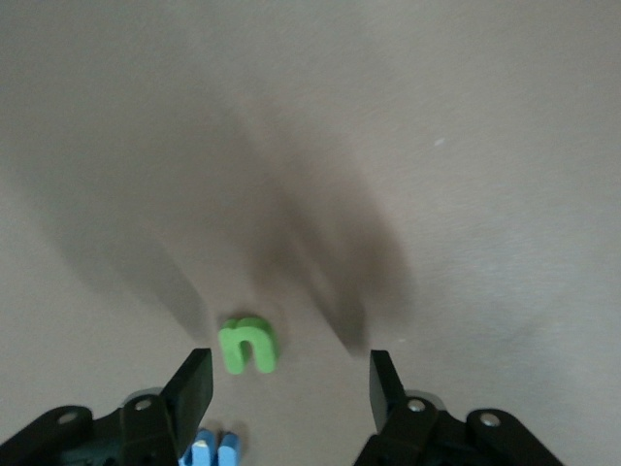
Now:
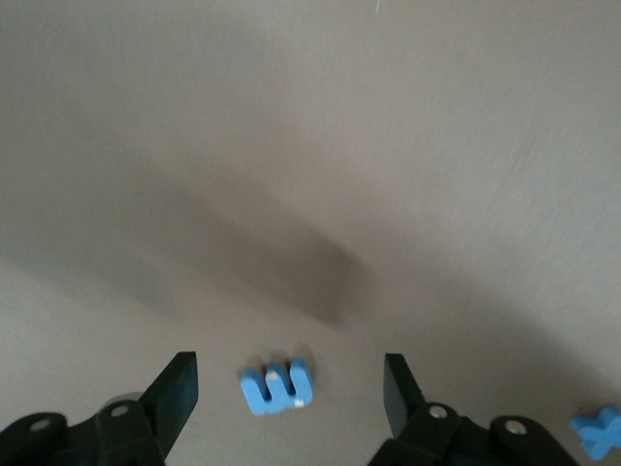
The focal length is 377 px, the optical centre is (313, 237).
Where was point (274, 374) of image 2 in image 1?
[203, 443]
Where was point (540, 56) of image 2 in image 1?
[577, 251]
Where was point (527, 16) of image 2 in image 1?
[580, 209]
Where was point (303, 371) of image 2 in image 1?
[233, 451]
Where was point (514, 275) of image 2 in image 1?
hidden
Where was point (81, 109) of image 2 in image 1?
[92, 122]
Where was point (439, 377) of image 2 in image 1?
out of view
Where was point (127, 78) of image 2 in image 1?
[153, 111]
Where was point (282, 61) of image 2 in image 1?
[321, 157]
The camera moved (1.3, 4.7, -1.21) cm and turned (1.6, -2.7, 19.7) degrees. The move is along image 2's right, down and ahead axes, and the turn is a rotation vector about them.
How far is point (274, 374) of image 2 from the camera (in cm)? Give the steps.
In image 1: (203, 443)
Lens distortion: small
With the camera's turn undone = (203, 443) rotated by (-1.6, 2.7, -19.7) degrees = (298, 477)
Parallax in y = 477 - 374 = 103 px
Pixels from centre = 477 - 237 = 240 px
Depth = (focal length * move down - pixels from centre * move ahead) / parallax = (377 * 4.7 - 240 * (-1.21)) / 103 = (1771.9 - (-290.4)) / 103 = 2062.3 / 103 = 20.0 cm
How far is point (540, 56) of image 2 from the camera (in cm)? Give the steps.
In image 1: (577, 251)
Lens distortion: small
With the camera's turn undone = (577, 251) rotated by (-1.6, 2.7, -19.7) degrees = (594, 166)
Parallax in y = 166 - 56 = 110 px
Pixels from centre = 166 - 237 = -71 px
Depth = (focal length * move down - pixels from centre * move ahead) / parallax = (377 * 4.7 - (-71) * (-1.21)) / 110 = (1771.9 - 85.91) / 110 = 1685.99 / 110 = 15.3 cm
